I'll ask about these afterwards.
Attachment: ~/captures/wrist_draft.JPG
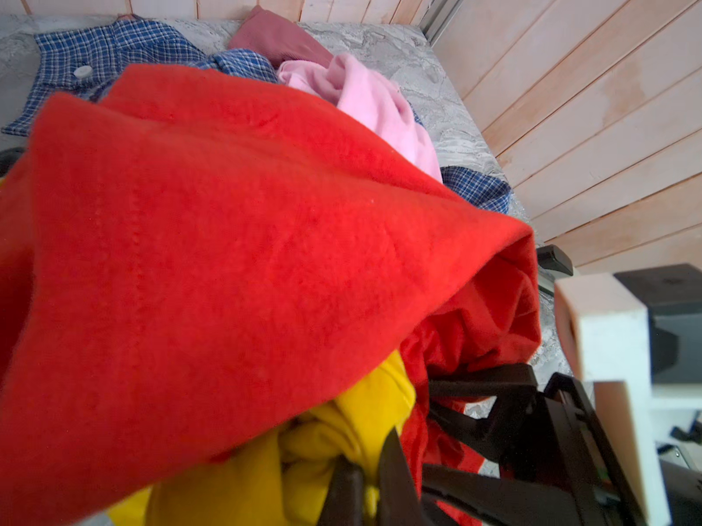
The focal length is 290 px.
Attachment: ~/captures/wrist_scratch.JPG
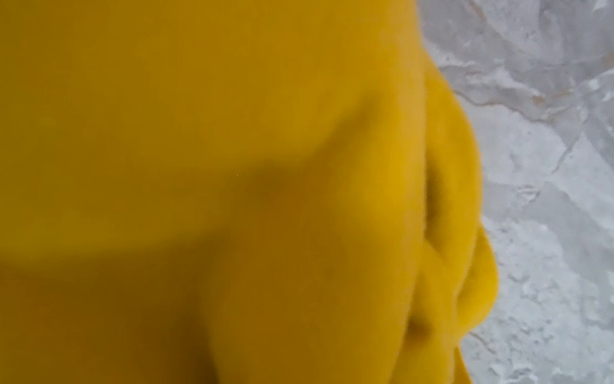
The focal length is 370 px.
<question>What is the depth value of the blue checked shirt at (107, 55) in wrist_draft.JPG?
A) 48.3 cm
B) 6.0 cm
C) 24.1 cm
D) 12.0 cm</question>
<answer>C)</answer>
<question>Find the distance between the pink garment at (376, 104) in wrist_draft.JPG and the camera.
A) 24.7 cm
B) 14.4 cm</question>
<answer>A)</answer>
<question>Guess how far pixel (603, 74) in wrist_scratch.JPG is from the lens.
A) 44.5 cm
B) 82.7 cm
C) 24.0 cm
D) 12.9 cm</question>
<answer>D)</answer>
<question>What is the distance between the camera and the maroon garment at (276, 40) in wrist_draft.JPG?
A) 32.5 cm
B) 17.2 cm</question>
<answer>A)</answer>
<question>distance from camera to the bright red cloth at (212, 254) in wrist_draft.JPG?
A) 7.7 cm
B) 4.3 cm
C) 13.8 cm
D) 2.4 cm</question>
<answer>A)</answer>
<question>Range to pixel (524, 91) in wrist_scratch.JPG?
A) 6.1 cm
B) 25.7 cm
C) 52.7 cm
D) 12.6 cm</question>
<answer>D)</answer>
